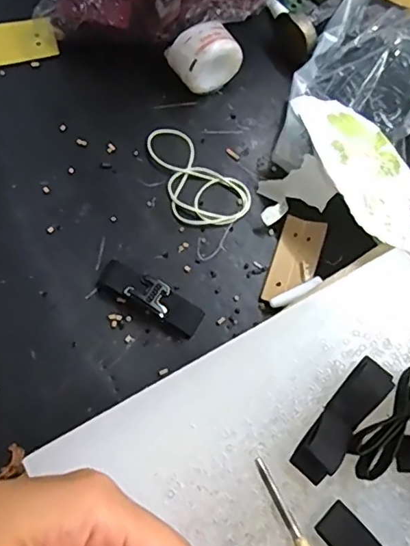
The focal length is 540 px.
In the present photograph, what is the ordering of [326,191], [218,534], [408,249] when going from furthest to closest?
[326,191] > [408,249] > [218,534]

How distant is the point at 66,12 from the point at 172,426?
0.893ft

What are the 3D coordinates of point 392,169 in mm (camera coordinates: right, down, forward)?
(113, -63, 318)

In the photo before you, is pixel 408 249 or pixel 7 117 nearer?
pixel 408 249

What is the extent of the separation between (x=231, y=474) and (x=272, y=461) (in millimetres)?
21

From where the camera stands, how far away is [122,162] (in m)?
0.361

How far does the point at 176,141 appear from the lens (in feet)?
1.210

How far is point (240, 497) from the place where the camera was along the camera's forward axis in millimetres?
260

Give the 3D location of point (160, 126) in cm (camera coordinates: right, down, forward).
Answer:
(-3.1, -10.2, 36.9)

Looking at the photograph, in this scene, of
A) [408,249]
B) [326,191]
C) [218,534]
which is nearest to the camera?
[218,534]

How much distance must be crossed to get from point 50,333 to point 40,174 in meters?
0.105

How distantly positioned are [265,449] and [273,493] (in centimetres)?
2.0

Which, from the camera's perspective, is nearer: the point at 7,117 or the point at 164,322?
the point at 164,322

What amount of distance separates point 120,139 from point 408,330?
220 millimetres

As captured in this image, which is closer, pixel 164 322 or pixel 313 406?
pixel 313 406

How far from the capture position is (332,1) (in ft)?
1.266

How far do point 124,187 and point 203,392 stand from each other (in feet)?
0.498

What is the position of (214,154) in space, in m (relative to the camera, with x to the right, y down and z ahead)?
(0.007, -0.083, 0.368)

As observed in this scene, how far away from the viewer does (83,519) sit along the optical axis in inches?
7.35

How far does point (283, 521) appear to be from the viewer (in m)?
0.257

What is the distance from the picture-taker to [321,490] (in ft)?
0.870

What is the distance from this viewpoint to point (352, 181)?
0.313m

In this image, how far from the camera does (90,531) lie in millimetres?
188
